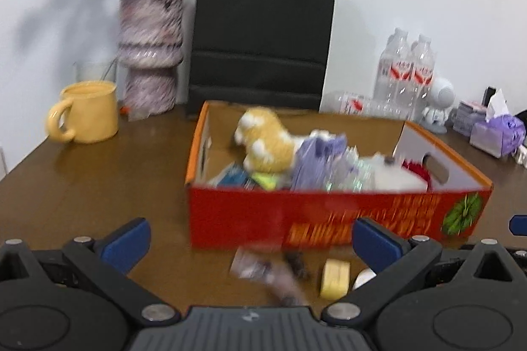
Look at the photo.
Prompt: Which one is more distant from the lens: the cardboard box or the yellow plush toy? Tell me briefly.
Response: The yellow plush toy sits farther back.

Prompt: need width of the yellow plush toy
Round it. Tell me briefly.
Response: That'd be about 2 inches.

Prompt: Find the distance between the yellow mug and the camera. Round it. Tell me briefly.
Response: Approximately 17 inches.

